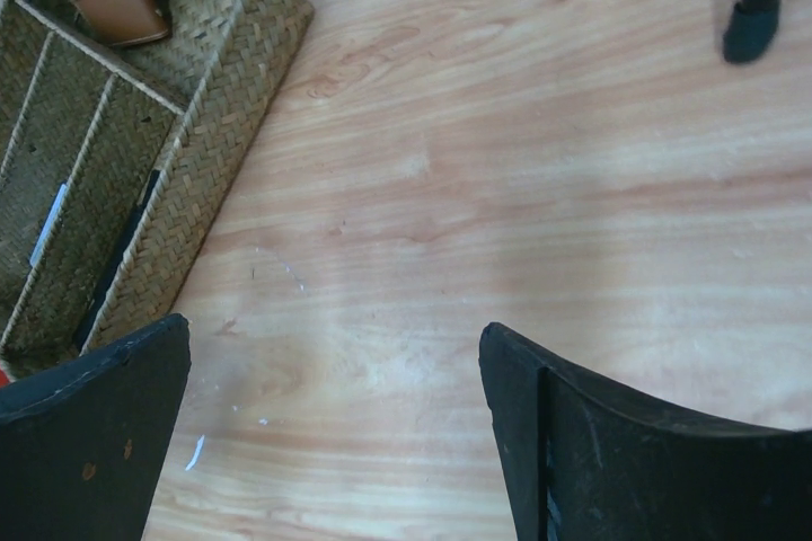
lateral correction for the basket located at (219, 135)	left
TCP approach distance the basket located at (219, 135)	186 millimetres
